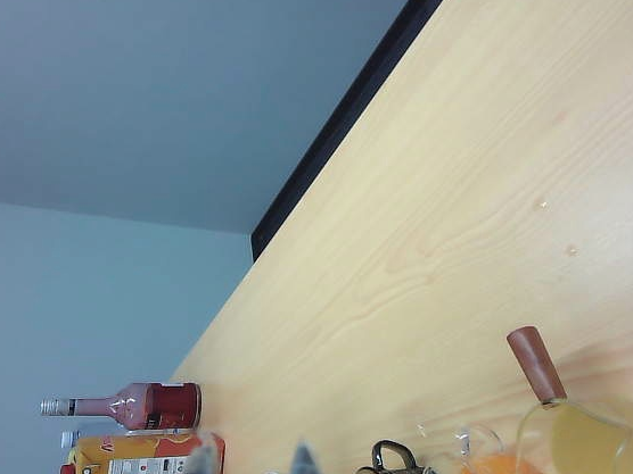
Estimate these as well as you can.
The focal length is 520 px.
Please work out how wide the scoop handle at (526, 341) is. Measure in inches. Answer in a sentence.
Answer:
Width-wise, the scoop handle at (526, 341) comes in at 0.7 inches.
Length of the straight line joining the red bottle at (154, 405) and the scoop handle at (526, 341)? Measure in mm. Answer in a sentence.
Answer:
A straight line from the red bottle at (154, 405) to the scoop handle at (526, 341) would be 834 millimeters long.
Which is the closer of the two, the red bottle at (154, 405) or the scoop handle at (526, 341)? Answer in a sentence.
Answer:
Between the red bottle at (154, 405) and the scoop handle at (526, 341), the lens is nearest to the scoop handle.
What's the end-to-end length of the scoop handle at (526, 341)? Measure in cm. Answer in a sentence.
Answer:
Lengthwise, the scoop handle at (526, 341) comes in at around 4.3 centimeters.
